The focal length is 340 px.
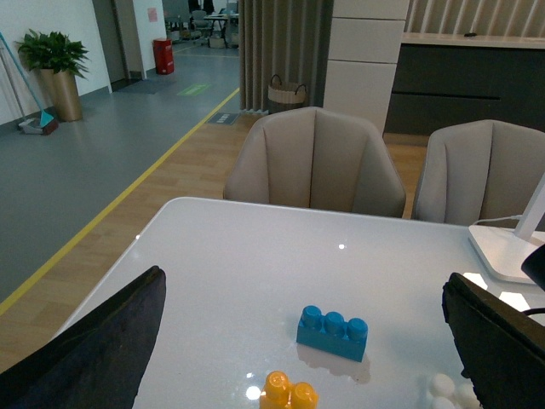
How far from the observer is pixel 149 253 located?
2.195 ft

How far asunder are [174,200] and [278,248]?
0.317 m

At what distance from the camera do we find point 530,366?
0.069 meters

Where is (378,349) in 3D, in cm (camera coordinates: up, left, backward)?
(-20.1, -15.3, -48.3)

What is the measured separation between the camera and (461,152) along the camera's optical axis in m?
0.793

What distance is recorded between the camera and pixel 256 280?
1.996 feet

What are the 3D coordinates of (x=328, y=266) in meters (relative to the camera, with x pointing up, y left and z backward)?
(-0.109, -0.108, -0.651)

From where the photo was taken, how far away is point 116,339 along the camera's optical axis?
0.242 feet

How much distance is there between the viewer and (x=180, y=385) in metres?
0.435

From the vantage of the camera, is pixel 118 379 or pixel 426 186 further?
pixel 426 186

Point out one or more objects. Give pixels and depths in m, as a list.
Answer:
- yellow block (288, 394): 0.376 m

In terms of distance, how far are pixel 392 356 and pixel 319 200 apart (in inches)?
19.00

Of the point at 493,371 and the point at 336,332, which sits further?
the point at 336,332

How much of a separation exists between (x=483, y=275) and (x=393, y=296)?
0.200m

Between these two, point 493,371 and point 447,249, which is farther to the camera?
point 447,249

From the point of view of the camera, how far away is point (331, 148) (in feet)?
2.776

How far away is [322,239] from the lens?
0.735 metres

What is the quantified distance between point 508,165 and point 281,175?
53.9 centimetres
